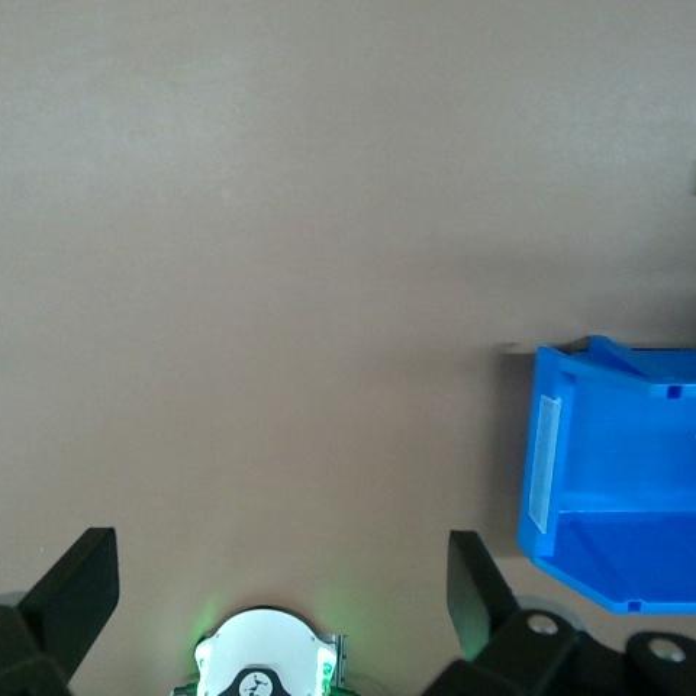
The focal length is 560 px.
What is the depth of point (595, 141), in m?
0.561
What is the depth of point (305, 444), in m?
0.665
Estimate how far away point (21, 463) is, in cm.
68.3
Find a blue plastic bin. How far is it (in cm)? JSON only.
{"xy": [651, 500], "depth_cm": 67.4}
